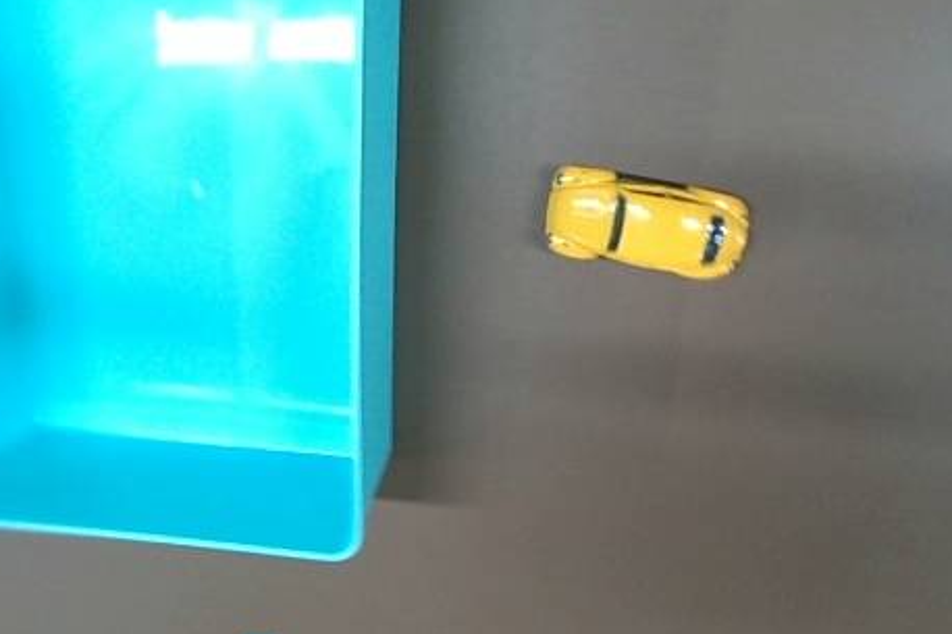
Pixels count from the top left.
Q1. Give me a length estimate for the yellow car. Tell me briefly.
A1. Looks like 10.3 centimetres.

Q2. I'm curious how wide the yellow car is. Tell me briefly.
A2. Something like 4.6 centimetres.

